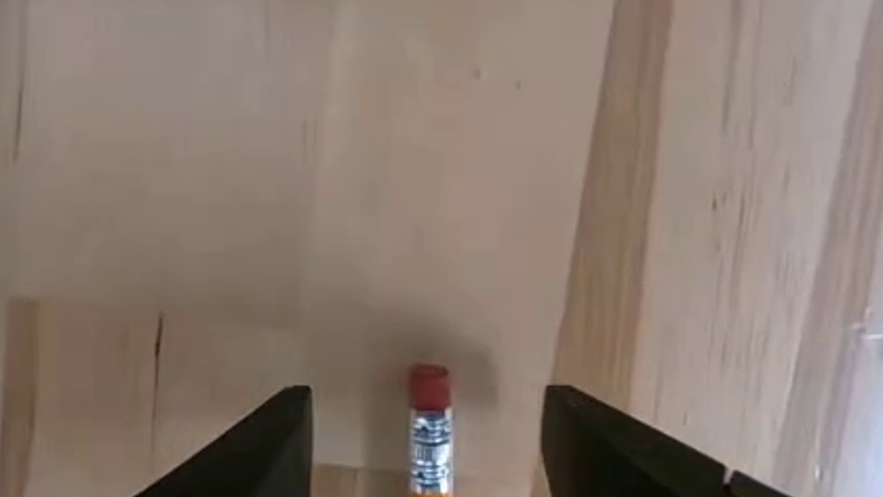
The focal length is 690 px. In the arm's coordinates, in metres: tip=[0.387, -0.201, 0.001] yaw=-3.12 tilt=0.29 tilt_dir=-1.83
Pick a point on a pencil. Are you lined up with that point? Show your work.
Pencil: pixel (428, 384)
Spot straight below the gripper: (437, 404)
Error right in the image ≈ -0.001 m
Error up in the image ≈ 0.004 m
Image right, in the arm's axes = (cos(yaw), sin(yaw)) = (cos(-3.12), sin(-3.12)) = (-1.000, -0.022)
Image up, in the arm's axes = (-sin(yaw), cos(yaw)) = (0.022, -1.000)
Move = error right * image right + error up * image up = -0.001 * (-1.000, -0.022) + 0.004 * (0.022, -1.000) = (0.001, -0.004) m
Target = tip + move = (0.387, -0.201) + (0.001, -0.004) = (0.388, -0.205) m
Length of the move = sqrt(0.001^2 + (-0.004)^2) = 0.004 m
Lined up (within 0.02 m)? 0.004 < 0.02, so yes
